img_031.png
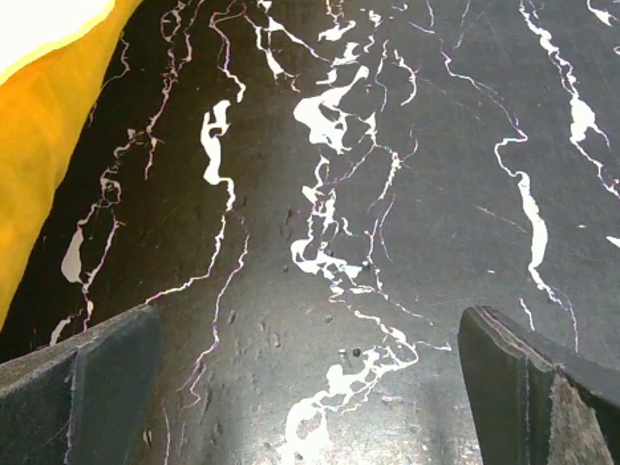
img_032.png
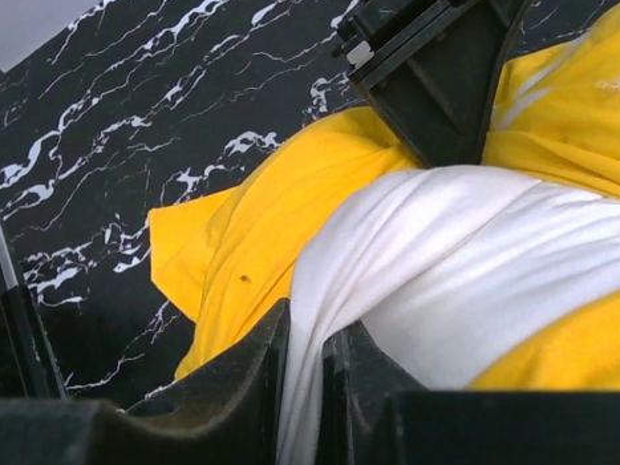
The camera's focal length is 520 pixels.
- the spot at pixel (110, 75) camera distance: 48.3cm
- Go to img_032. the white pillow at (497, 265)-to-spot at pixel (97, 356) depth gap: 21.9cm
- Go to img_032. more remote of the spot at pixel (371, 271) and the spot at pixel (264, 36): The spot at pixel (264, 36)
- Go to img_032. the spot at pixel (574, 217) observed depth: 16.4cm
